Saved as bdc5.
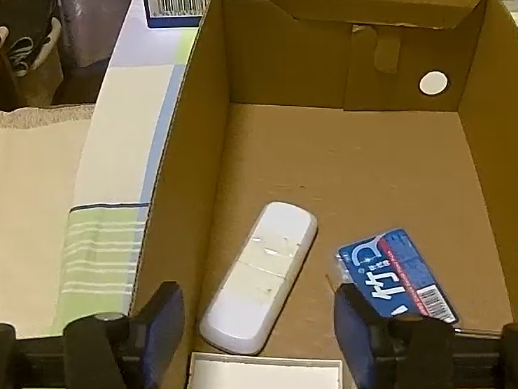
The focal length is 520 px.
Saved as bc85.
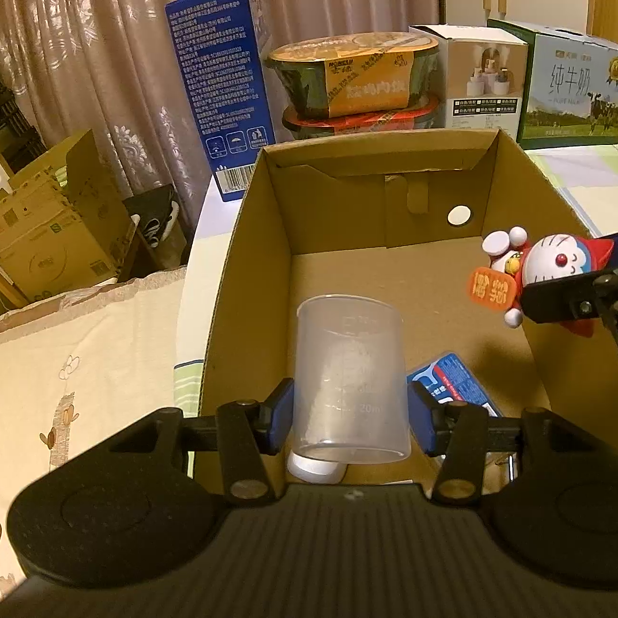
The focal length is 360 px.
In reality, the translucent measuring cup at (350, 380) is 1.8 inches wide.
